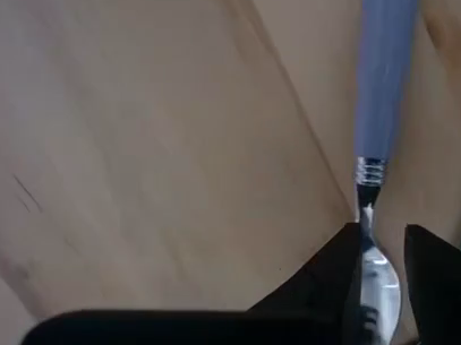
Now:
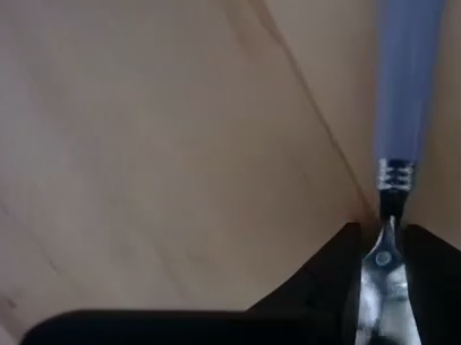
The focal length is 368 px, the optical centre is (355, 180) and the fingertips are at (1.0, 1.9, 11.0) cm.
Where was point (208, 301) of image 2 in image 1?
[208, 287]
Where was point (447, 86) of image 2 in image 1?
[413, 101]
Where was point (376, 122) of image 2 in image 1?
[352, 126]
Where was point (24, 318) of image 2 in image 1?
[37, 289]
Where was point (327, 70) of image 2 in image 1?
[313, 80]
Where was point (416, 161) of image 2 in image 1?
[386, 159]
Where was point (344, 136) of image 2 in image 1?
[325, 136]
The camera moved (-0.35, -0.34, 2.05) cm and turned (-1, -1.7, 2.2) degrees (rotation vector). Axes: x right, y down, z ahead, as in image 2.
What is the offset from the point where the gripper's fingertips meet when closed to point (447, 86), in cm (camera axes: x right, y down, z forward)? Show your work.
Same point in image 1: (413, 101)
Lens distortion: small
Corrected for the turn = (413, 101) rotated by (1, 1.7, -2.2) degrees = (421, 91)
Disparity in x = 421 - 447 = -26 px
Pixels from centre = 421 - 355 = 66 px
Depth = (focal length × move right - pixels from centre × move ahead) / disparity = (368 × (-0.35) - 66 × 2.05) / (-26) = (-128.8 - 135.3) / (-26) = -264.1 / (-26) = 10.2 cm
Right of the camera = (x - centre x) × depth / focal length = (447 - 355) × 10.2 / 368 = 2.5 cm
Down from the camera = (y - centre y) × depth / focal length = (86 - 180) × 10.2 / 368 = -2.6 cm
Offset = (right, down, depth) - fingertips = (2.5, -2.6, 10.2) - (1.0, 1.9, 11.0) = (1.5, -4.5, -0.8) cm
Between the fingers? no
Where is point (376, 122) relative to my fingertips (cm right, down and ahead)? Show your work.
Same point in image 1: (352, 126)
Lens distortion: small
Corrected for the turn = (352, 126) rotated by (1, 1.7, -2.2) degrees = (361, 119)
Disparity in x = 361 - 376 = -15 px
Pixels from centre = 361 - 355 = 6 px
Depth = (focal length × move right - pixels from centre × move ahead) / disparity = (368 × (-0.35) - 6 × 2.05) / (-15) = (-128.8 - 12.3) / (-15) = -141.1 / (-15) = 9.4 cm
Right of the camera = (x - centre x) × depth / focal length = (376 - 355) × 9.4 / 368 = 0.5 cm
Down from the camera = (y - centre y) × depth / focal length = (122 - 180) × 9.4 / 368 = -1.5 cm
Offset = (right, down, depth) - fingertips = (0.5, -1.5, 9.4) - (1.0, 1.9, 11.0) = (-0.5, -3.4, -1.6) cm
Between the fingers? no
